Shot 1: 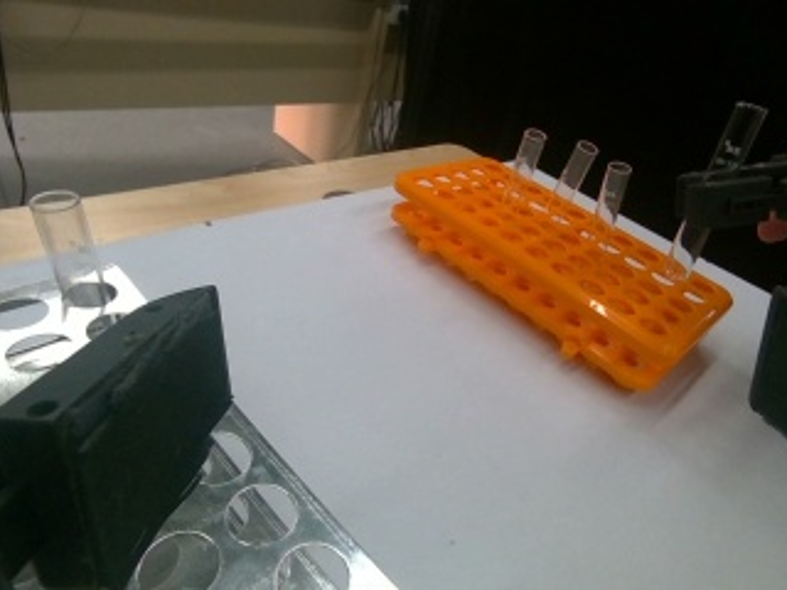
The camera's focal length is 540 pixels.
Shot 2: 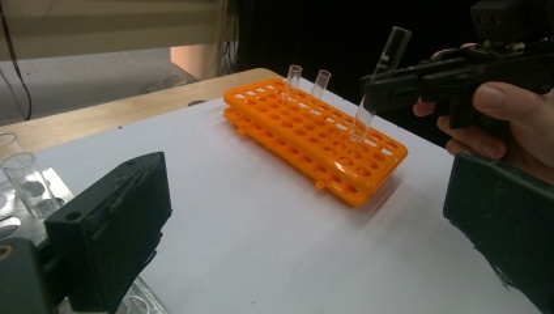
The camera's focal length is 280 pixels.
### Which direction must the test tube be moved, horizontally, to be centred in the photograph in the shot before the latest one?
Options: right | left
right

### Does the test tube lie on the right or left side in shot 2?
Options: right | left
right

